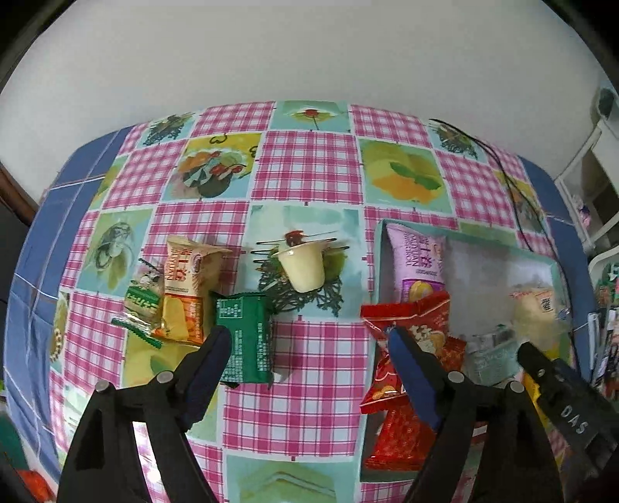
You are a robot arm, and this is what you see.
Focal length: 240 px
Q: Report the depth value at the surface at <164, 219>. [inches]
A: 9.3 inches
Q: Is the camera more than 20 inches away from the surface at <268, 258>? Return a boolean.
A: False
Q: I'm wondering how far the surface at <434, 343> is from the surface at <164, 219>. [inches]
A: 11.3 inches
